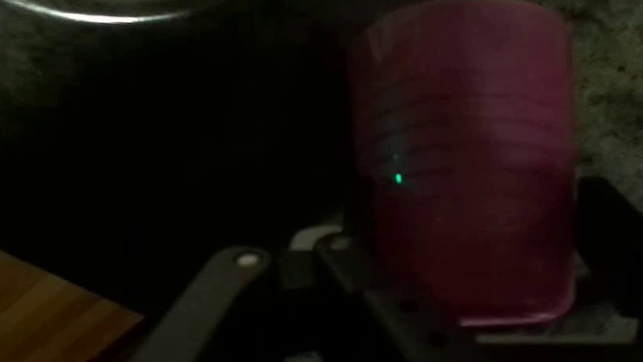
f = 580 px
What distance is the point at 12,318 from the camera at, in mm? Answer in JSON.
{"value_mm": 1544}
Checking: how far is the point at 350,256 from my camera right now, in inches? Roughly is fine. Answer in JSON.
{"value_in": 5}
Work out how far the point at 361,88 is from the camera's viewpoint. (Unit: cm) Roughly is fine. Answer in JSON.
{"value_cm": 17}
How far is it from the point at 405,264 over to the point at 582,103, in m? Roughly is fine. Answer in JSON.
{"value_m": 0.16}
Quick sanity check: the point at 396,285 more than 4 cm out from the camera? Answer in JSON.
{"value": true}
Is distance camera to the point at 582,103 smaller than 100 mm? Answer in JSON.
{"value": false}
